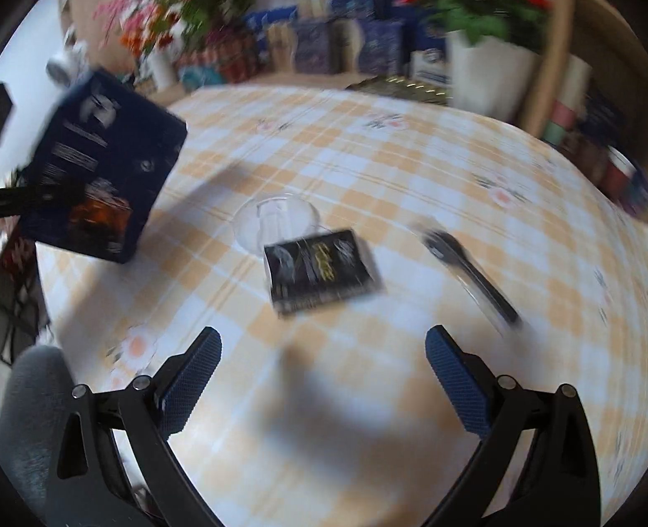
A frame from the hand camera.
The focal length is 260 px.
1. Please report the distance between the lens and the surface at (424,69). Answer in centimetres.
48.8 centimetres
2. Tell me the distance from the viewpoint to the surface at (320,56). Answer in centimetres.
50.7 centimetres
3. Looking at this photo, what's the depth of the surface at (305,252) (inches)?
6.6 inches
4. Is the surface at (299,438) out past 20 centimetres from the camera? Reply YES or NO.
NO
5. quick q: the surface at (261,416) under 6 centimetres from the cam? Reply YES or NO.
NO
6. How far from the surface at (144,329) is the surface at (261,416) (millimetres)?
115 millimetres
